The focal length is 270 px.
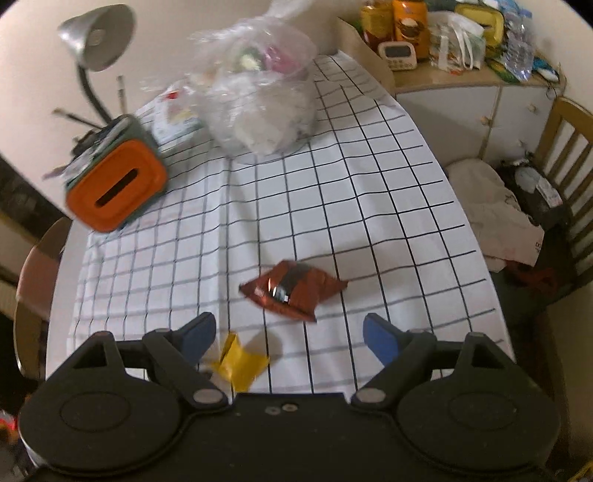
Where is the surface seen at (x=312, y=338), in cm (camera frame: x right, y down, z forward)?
(2.5, 9.5, 29.4)

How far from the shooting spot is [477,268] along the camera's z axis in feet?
0.906

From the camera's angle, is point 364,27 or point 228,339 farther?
point 364,27

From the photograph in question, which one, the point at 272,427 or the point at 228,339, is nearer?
the point at 272,427

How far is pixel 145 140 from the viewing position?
37.5cm

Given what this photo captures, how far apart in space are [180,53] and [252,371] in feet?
1.526

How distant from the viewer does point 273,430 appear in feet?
0.155

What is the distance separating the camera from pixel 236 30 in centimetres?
29.8

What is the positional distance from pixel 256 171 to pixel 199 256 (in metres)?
0.166

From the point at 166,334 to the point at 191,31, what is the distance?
30.36 inches

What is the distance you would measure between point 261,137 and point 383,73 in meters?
0.282

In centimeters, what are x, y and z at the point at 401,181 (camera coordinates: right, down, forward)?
(15.6, -9.9, 35.7)

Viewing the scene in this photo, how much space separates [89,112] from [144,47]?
26.9 centimetres

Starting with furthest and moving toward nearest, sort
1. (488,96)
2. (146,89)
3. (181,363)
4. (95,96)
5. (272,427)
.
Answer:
(95,96) → (488,96) → (146,89) → (181,363) → (272,427)

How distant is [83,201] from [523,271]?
94.0 centimetres

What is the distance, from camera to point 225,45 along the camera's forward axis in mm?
311

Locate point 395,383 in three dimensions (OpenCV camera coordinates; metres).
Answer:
(0.027, 0.033, 0.061)

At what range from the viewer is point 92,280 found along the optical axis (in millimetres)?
426

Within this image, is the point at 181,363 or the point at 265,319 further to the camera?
the point at 265,319

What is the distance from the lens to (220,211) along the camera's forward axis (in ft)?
1.331

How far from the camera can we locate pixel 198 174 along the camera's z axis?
46.7 centimetres

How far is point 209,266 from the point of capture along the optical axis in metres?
0.370

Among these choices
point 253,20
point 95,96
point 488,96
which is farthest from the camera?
point 95,96
